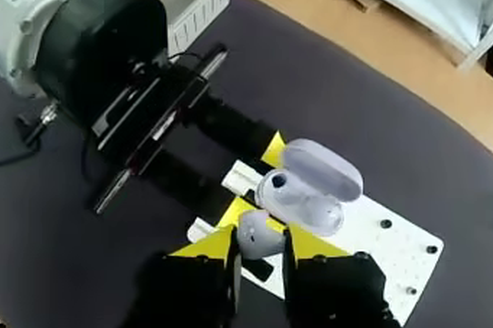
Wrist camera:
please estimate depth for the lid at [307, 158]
15.5 centimetres or so.
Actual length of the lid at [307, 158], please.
4.8 centimetres.
